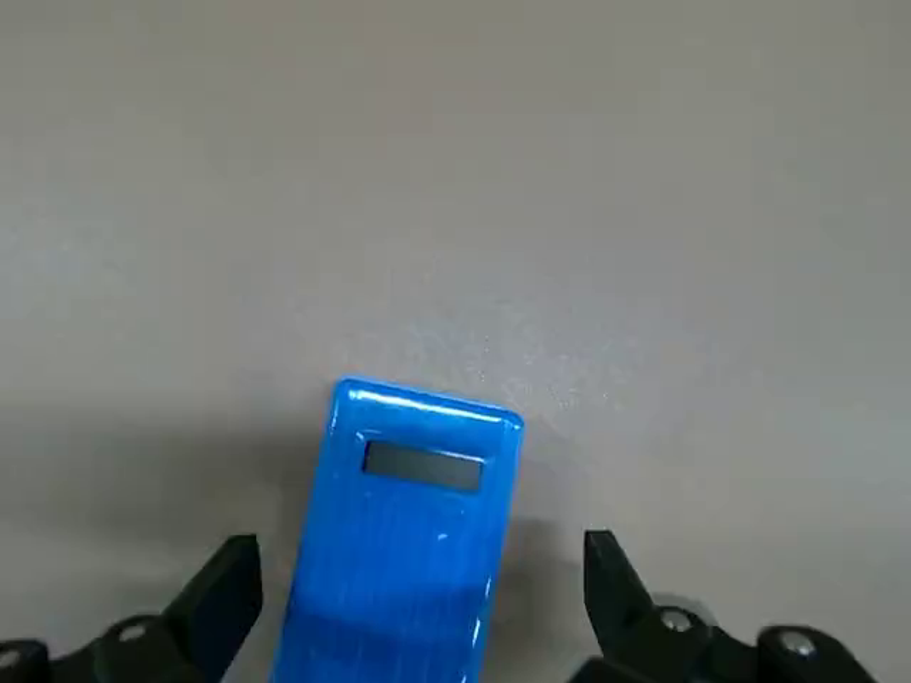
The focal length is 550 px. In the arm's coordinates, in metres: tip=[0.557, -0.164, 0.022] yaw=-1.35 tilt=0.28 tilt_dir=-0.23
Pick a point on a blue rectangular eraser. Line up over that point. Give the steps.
Blue rectangular eraser: pixel (407, 541)
Spot straight below the gripper: (427, 536)
Offset right in the image ≈ -0.006 m
Offset up in the image ≈ 0.002 m
Image right, in the arm's axes = (cos(yaw), sin(yaw)) = (cos(-1.35), sin(-1.35)) = (0.219, -0.976)
Image up, in the arm's axes = (-sin(yaw), cos(yaw)) = (0.976, 0.219)
Move = offset right × image right + offset up × image up = -0.006 × (0.219, -0.976) + 0.002 × (0.976, 0.219) = (0.001, 0.006) m
Goal = tip + move = (0.557, -0.164) + (0.001, 0.006) = (0.558, -0.158) m
Distance to move = √(0.001² + 0.006²) = 0.006 m
Already lined up (within 0.02 m)? 0.006 < 0.02, so yes
